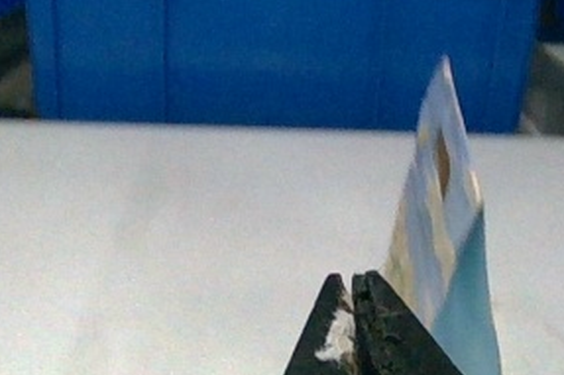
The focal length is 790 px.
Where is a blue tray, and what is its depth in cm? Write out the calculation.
Position in the image: (189, 14)
Opposite edges: (28, 10), (535, 28)
Span in pixels = √((535 − 28)² + (28 − 10)²) = 507 px
Real span ≈ 43.7 cm
Distance = focal length × real span ÷ span in pixels = 790 × 43.7 ÷ 507 = 68.1 cm
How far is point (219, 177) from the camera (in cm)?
58.6
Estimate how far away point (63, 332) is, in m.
0.448
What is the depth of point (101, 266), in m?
0.499
